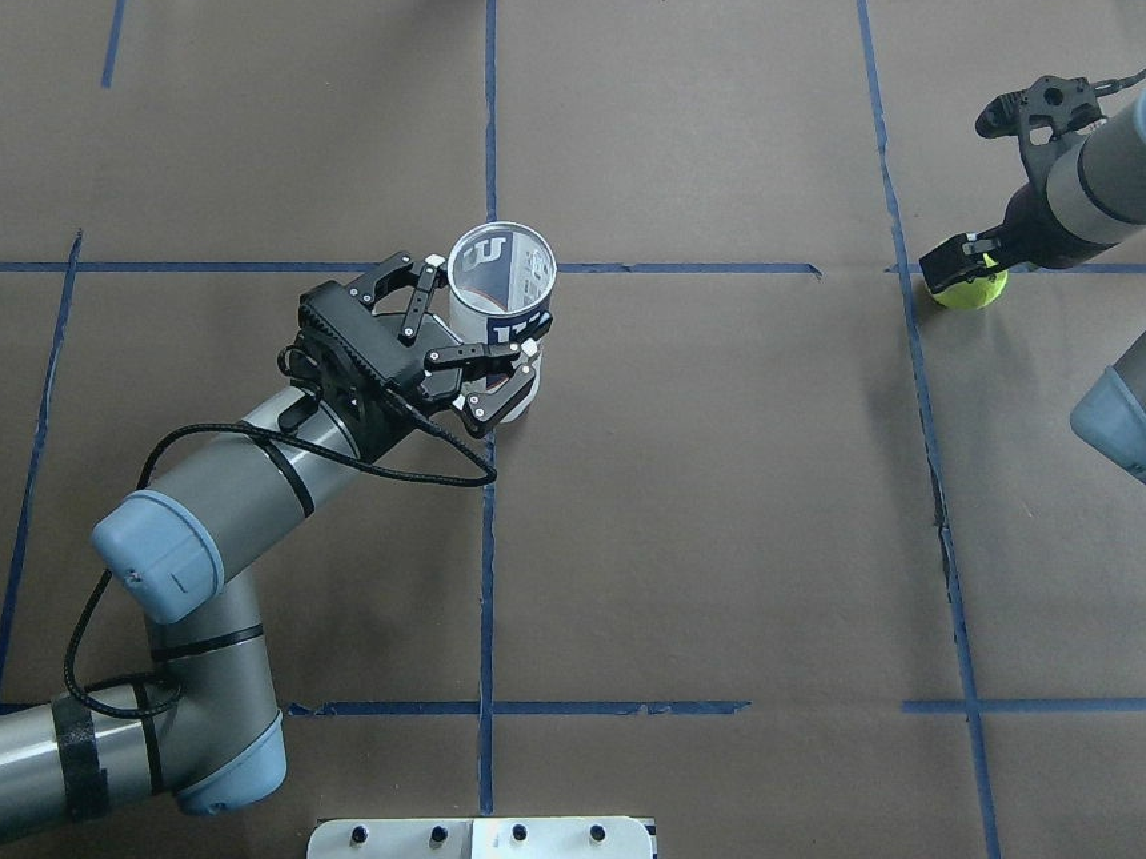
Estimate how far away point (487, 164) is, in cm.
93.6
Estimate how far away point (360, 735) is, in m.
0.747
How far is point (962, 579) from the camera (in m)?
0.792
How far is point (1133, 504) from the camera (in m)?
0.823
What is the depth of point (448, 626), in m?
0.781
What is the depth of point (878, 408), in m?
0.854
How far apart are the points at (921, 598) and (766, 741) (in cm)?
18.1
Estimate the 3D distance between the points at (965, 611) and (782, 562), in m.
0.156
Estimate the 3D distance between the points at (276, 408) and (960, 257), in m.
0.542
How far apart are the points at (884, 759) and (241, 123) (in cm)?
83.2
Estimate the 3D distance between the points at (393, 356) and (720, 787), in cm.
45.5
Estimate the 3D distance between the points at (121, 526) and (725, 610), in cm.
49.2
